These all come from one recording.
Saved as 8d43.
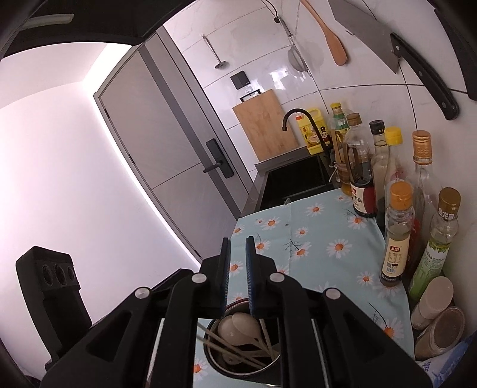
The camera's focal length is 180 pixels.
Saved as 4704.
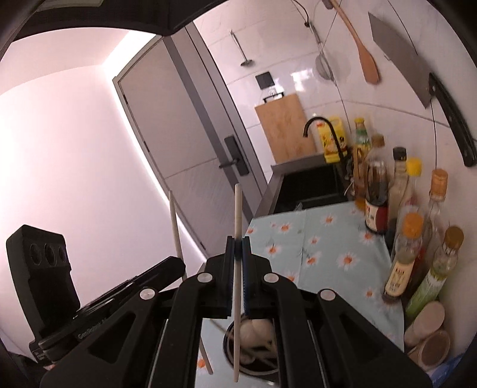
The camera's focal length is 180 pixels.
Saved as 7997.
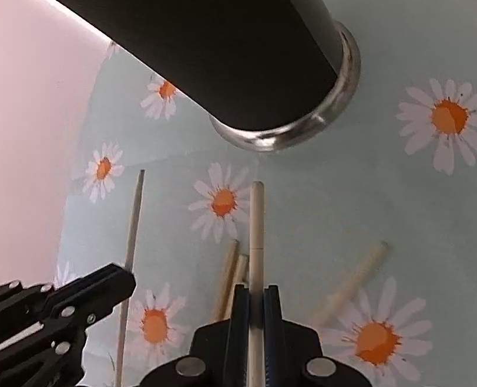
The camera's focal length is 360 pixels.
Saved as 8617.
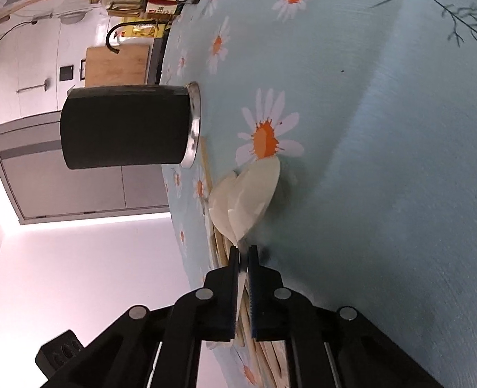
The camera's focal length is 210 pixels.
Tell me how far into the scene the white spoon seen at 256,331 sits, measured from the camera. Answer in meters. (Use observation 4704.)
0.19 m

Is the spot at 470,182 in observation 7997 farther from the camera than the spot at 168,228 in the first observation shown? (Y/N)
N

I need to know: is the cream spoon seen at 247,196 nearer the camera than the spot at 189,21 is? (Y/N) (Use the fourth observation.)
Y

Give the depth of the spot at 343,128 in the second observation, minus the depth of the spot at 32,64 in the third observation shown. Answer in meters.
-0.48 m

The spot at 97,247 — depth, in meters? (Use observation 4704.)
1.01 m

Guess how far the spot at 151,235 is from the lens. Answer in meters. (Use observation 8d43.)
1.50 m

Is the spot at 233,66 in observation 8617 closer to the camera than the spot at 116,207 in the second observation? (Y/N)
Y

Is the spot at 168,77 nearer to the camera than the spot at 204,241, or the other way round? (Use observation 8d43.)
the spot at 168,77

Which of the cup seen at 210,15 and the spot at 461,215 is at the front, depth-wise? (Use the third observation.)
the cup seen at 210,15

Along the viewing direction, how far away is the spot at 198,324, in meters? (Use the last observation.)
0.07 m

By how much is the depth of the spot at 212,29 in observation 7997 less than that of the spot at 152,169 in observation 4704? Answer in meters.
1.36 m

